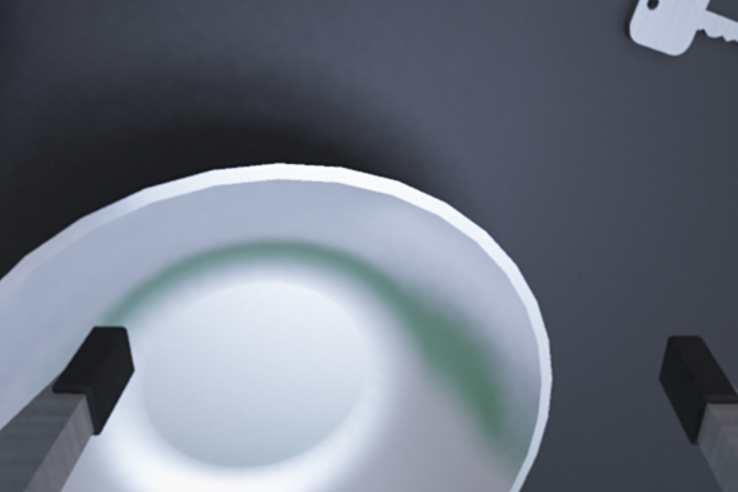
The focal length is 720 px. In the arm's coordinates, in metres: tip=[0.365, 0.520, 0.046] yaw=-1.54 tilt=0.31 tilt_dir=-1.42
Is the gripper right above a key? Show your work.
Key: pixel (678, 11)
Where the gripper would land: (320, 210)
Gap right in the picture ≈ 0.108 m
Gap up in the picture ≈ 0.044 m
Picture right, in the arm's axes = (cos(yaw), sin(yaw)) = (cos(-1.54), sin(-1.54)) = (0.031, -1.000)
Picture up, in the arm's axes = (-sin(yaw), cos(yaw)) = (1.000, 0.031)
Move = gap right · picture right + gap up · picture up = 0.108 · (0.031, -1.000) + 0.044 · (1.000, 0.031) = (0.047, -0.107) m
Goal = tip + move = (0.365, 0.520) + (0.047, -0.107) = (0.412, 0.413) m
Length of the move = √(0.047² + (-0.107)²) = 0.117 m
Lined up (within 0.02 m)? 0.117 ≥ 0.02, so no
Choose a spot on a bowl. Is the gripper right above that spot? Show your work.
Bowl: pixel (272, 384)
Where the gripper would land: (320, 210)
Gap right in the picture ≈ -0.014 m
Gap up in the picture ≈ -0.061 m
Picture right, in the arm's axes = (cos(yaw), sin(yaw)) = (cos(-1.54), sin(-1.54)) = (0.031, -1.000)
Picture up, in the arm's axes = (-sin(yaw), cos(yaw)) = (1.000, 0.031)
Move = gap right · picture right + gap up · picture up = -0.014 · (0.031, -1.000) + (-0.061) · (1.000, 0.031) = (-0.061, 0.012) m
Goal = tip + move = (0.365, 0.520) + (-0.061, 0.012) = (0.304, 0.532) m
Length of the move = √((-0.061)² + 0.012²) = 0.062 m
Lined up (within 0.02 m)? 0.062 ≥ 0.02, so no
